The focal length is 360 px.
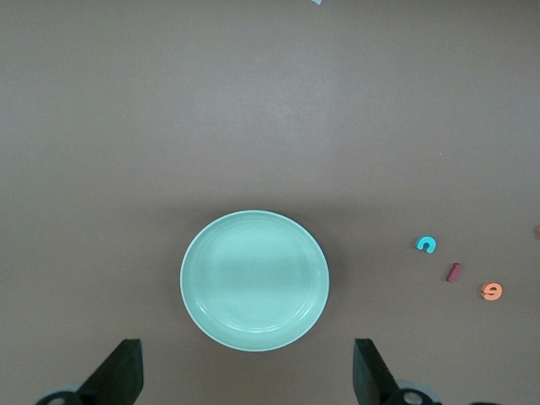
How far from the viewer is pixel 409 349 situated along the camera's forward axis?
51.2cm

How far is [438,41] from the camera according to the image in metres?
0.451

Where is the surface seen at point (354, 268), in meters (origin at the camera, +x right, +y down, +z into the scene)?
(0.117, 0.093, 0.494)

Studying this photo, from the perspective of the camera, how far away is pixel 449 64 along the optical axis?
1.492 feet

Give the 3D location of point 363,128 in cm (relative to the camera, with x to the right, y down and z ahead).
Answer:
(12.1, -9.6, 46.7)

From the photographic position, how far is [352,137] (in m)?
0.469

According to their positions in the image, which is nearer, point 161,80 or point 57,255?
point 161,80

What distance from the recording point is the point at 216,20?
448mm

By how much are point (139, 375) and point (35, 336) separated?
0.478 metres

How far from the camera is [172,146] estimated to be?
18.55 inches

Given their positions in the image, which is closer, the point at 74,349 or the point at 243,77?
the point at 243,77

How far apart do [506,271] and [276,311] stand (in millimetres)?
328

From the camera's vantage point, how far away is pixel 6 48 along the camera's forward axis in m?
0.454

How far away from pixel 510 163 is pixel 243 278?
0.390 metres

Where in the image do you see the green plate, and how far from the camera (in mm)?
(255, 280), 493 mm

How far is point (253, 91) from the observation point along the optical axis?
1.513 feet

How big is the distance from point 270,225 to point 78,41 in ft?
1.103

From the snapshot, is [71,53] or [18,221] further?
[18,221]
